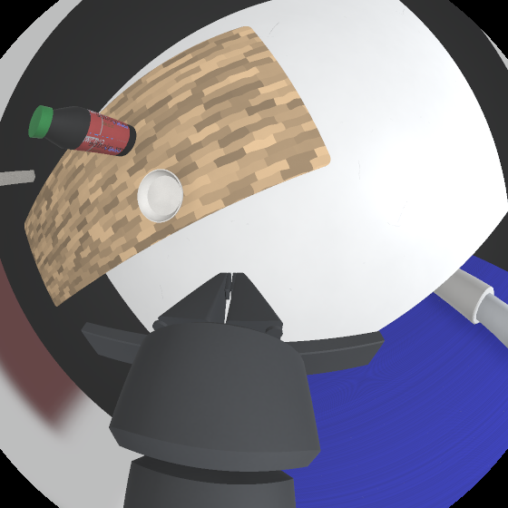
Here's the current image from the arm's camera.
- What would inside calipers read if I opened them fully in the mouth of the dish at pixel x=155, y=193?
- 0.060 m
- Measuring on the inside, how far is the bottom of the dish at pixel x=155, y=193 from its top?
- 0.013 m
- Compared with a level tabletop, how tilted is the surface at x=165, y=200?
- 0 deg
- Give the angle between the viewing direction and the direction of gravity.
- 17 deg
